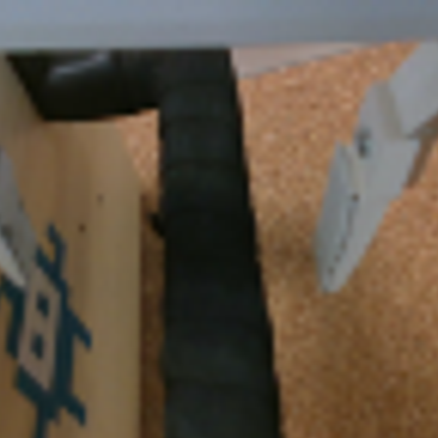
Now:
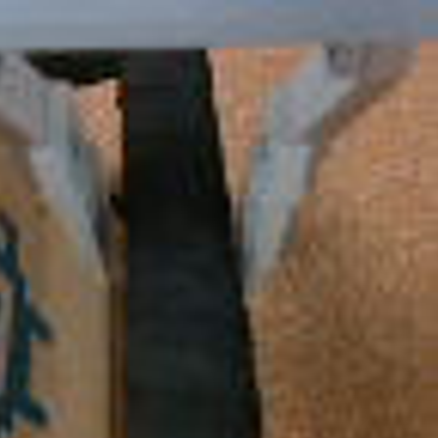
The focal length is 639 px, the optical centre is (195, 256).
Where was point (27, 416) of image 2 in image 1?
[69, 410]
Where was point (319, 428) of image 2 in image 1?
[336, 435]
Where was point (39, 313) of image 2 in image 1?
[81, 319]
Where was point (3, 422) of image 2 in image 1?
[51, 416]
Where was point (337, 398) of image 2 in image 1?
[354, 407]
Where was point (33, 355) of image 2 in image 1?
[75, 357]
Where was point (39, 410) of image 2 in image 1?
[80, 407]
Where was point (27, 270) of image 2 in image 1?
[72, 280]
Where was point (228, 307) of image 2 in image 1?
[253, 312]
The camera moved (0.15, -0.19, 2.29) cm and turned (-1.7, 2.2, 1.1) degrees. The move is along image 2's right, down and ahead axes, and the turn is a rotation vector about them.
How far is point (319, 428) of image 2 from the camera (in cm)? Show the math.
In image 1: (336, 435)
Lens distortion: small
Without the rotation = (336, 435) rotated by (1.7, -2.2, -1.1) degrees = (313, 411)
Shift in y = 411 - 428 = -17 px
Pixels from centre = 411 - 256 = 155 px
Depth = (focal length × move down - pixels from centre × move ahead) / shift = (639 × (-0.19) - 155 × 2.29) / (-17) = (-121.41 - 354.95) / (-17) = -476.36 / (-17) = 28.0 cm
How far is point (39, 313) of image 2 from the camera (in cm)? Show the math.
In image 1: (81, 319)
Lens distortion: small
Without the rotation = (81, 319) rotated by (1.7, -2.2, -1.1) degrees = (57, 303)
Shift in x = 57 - 39 = 18 px
Pixels from centre = 57 - 195 = -138 px
Depth = (focal length × move right - pixels from centre × move ahead) / shift = (639 × 0.15 - (-138) × 2.29) / 18 = (95.85 - (-316.02)) / 18 = 411.87 / 18 = 22.9 cm
